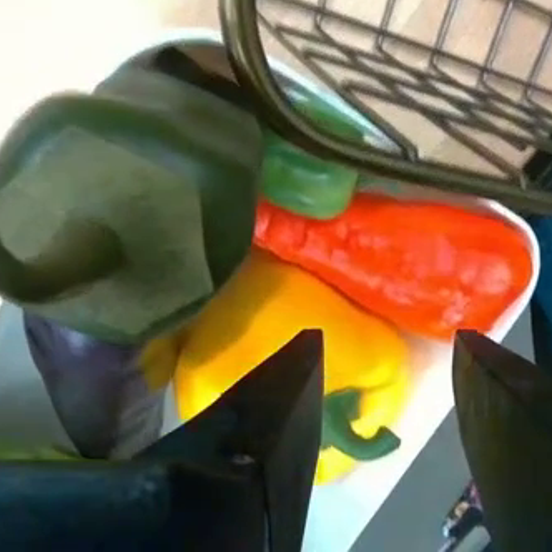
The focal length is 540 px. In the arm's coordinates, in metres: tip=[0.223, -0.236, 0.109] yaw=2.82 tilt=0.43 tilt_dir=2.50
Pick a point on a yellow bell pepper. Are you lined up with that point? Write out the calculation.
Yellow bell pepper: at (275, 301)
Going straight down, the gripper lands at: (273, 234)
Offset right in the picture ≈ -0.002 m
Offset up in the picture ≈ -0.019 m
Picture right, in the arm's axes = (cos(yaw), sin(yaw)) = (cos(2.82), sin(2.82)) = (-0.949, 0.316)
Picture up, in the arm's axes = (-sin(yaw), cos(yaw)) = (-0.316, -0.949)
Move = offset right * picture right + offset up * picture up = -0.002 * (-0.949, 0.316) + (-0.019) * (-0.316, -0.949) = (0.008, 0.017) m
Goal = tip + move = (0.223, -0.236) + (0.008, 0.017) = (0.231, -0.219) m
Distance to move = sqrt(0.008^2 + 0.017^2) = 0.019 m
Lined up (within 0.02 m)? 0.019 < 0.02, so yes
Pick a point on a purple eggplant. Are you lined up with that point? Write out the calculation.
Purple eggplant: at (108, 394)
Going straight down, the gripper lands at: (273, 234)
Offset right in the picture ≈ -0.054 m
Offset up in the picture ≈ -0.035 m
Picture right, in the arm's axes = (cos(yaw), sin(yaw)) = (cos(2.82), sin(2.82)) = (-0.949, 0.316)
Picture up, in the arm's axes = (-sin(yaw), cos(yaw)) = (-0.316, -0.949)
Move = offset right * picture right + offset up * picture up = -0.054 * (-0.949, 0.316) + (-0.035) * (-0.316, -0.949) = (0.062, 0.016) m
Goal = tip + move = (0.223, -0.236) + (0.062, 0.016) = (0.285, -0.220) m
Distance to move = sqrt(0.062^2 + 0.016^2) = 0.064 m
Lined up (within 0.02 m)? 0.064 >= 0.02, so no
